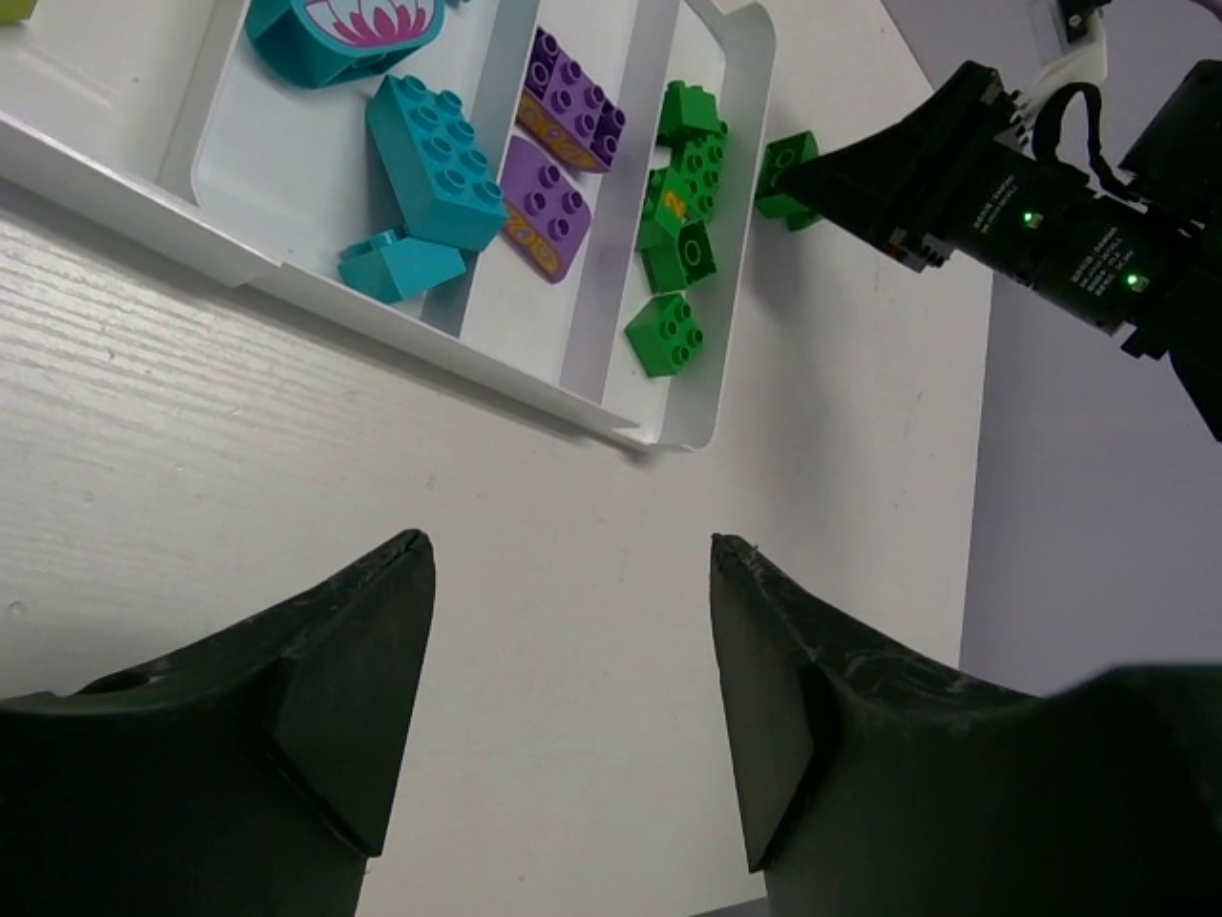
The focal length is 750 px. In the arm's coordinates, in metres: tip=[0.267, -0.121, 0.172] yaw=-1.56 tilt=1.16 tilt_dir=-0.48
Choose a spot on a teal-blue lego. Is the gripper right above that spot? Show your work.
Teal-blue lego: at (392, 268)
Going straight down, the gripper lands at: (239, 530)
Offset right in the image: about 0.033 m
Offset up in the image: about 0.092 m
Image right, in the arm's axes = (cos(yaw), sin(yaw)) = (cos(-1.56), sin(-1.56)) = (0.011, -1.000)
Image up, in the arm's axes = (-sin(yaw), cos(yaw)) = (1.000, 0.011)
Move = offset right * image right + offset up * image up = 0.033 * (0.011, -1.000) + 0.092 * (1.000, 0.011) = (0.092, -0.032) m
New position = tip + move = (0.267, -0.121) + (0.092, -0.032) = (0.359, -0.153) m
Distance to move = sqrt(0.092^2 + (-0.032)^2) = 0.097 m
Lined up (within 0.02 m)? 0.097 >= 0.02, so no
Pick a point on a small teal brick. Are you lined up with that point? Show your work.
Small teal brick: at (451, 201)
Going straight down, the gripper lands at: (239, 530)
Offset right in the image: about 0.044 m
Offset up in the image: about 0.114 m
Image right, in the arm's axes = (cos(yaw), sin(yaw)) = (cos(-1.56), sin(-1.56)) = (0.011, -1.000)
Image up, in the arm's axes = (-sin(yaw), cos(yaw)) = (1.000, 0.011)
Move = offset right * image right + offset up * image up = 0.044 * (0.011, -1.000) + 0.114 * (1.000, 0.011) = (0.114, -0.043) m
New position = tip + move = (0.267, -0.121) + (0.114, -0.043) = (0.381, -0.164) m
Distance to move = sqrt(0.114^2 + (-0.043)^2) = 0.122 m
Lined up (within 0.02 m)? 0.122 >= 0.02, so no
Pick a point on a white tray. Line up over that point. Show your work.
White tray: at (146, 119)
Going straight down, the gripper lands at: (239, 530)
Offset right in the image: about -0.037 m
Offset up in the image: about 0.130 m
Image right, in the arm's axes = (cos(yaw), sin(yaw)) = (cos(-1.56), sin(-1.56)) = (0.011, -1.000)
Image up, in the arm's axes = (-sin(yaw), cos(yaw)) = (1.000, 0.011)
Move = offset right * image right + offset up * image up = -0.037 * (0.011, -1.000) + 0.130 * (1.000, 0.011) = (0.130, 0.038) m
New position = tip + move = (0.267, -0.121) + (0.130, 0.038) = (0.397, -0.083) m
Distance to move = sqrt(0.130^2 + 0.038^2) = 0.135 m
Lined up already (within 0.02 m)? 0.135 >= 0.02, so no
